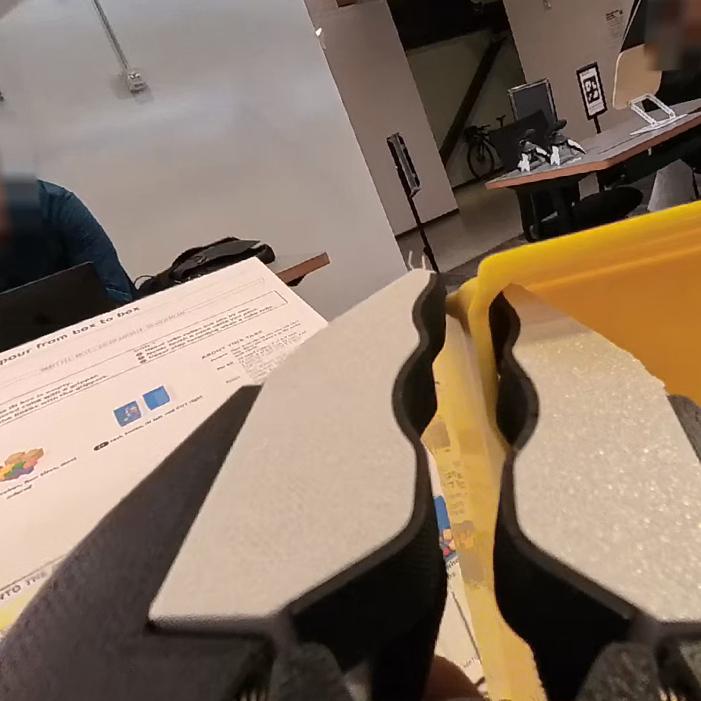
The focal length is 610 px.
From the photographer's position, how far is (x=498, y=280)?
0.371ft

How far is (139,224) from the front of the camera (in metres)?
4.381

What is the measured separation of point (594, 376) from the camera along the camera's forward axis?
3.56 inches

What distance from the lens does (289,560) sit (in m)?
0.072

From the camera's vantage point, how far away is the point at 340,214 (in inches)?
192.96

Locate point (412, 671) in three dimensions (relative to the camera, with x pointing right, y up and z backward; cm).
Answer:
(2.9, -13.3, -25.7)

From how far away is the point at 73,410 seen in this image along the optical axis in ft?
1.590

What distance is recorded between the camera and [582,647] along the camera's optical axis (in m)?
0.066

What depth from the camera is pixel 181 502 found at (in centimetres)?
8.2

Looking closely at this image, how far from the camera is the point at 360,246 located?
5001 mm
